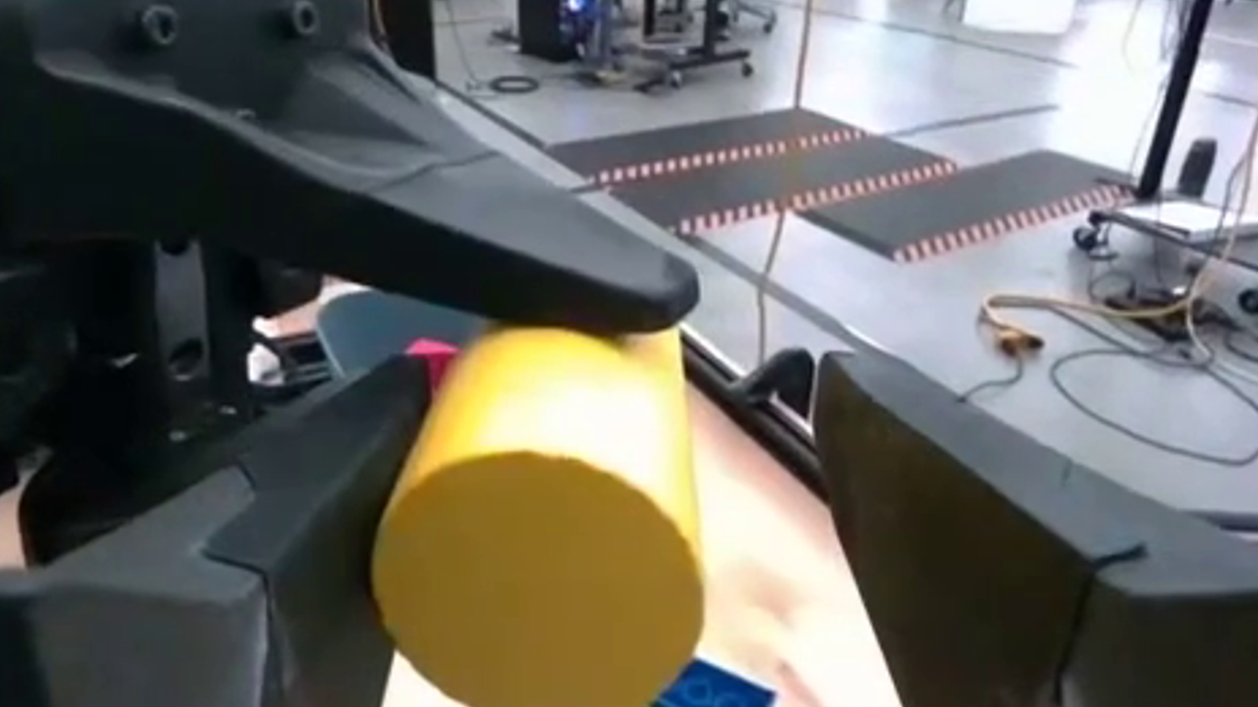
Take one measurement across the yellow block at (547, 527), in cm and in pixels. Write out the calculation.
Real size ≈ 2.6 cm
Opposite edges: (381, 527), (696, 527)
Size in pixels = 696 - 381 = 315 px
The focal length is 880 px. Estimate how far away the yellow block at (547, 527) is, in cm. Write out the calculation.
Depth = focal length × real size / size in pixels = 880 × 2.6 / 315 = 7.3 cm
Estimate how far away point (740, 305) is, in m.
2.772
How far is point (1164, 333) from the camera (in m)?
2.605
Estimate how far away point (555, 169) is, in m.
3.931
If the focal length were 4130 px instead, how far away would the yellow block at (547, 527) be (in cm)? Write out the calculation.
Depth = focal length × real size / size in pixels = 4130 × 2.6 / 315 = 34.1 cm
